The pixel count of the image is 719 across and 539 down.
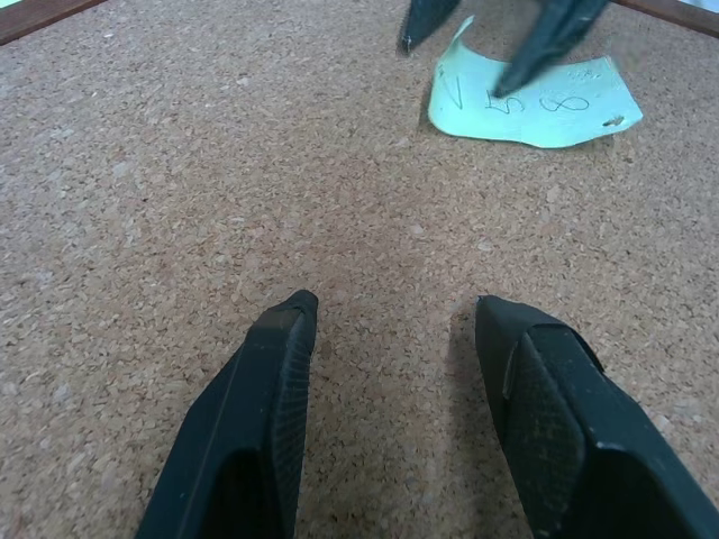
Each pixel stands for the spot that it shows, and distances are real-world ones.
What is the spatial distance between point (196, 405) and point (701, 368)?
114mm

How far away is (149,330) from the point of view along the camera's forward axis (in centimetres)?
10.0

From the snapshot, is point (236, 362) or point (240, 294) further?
point (240, 294)

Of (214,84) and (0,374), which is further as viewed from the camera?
(214,84)

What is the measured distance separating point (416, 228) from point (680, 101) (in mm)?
126

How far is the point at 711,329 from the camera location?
111mm

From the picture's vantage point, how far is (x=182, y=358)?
9.7cm

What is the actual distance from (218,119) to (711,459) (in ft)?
0.516

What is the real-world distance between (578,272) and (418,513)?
0.074 metres

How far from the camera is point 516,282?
0.377ft

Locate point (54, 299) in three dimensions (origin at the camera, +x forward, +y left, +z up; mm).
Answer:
(103, 71, -6)

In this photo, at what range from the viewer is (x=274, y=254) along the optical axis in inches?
4.51

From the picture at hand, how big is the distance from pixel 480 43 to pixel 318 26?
0.217ft

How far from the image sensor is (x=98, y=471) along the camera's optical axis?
84 mm

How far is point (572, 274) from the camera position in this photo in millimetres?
117

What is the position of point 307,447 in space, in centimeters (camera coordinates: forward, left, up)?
(8.9, 1.0, -3.5)

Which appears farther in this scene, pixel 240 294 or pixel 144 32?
pixel 144 32

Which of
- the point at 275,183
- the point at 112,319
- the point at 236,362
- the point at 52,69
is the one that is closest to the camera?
the point at 236,362

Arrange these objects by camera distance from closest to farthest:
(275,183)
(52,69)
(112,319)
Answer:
(112,319) < (275,183) < (52,69)

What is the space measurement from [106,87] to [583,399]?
165 mm

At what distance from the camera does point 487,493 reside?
8.6cm

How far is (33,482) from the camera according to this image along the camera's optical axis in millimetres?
82

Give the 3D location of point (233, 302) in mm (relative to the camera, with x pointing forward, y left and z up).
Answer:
(106, 30, -7)
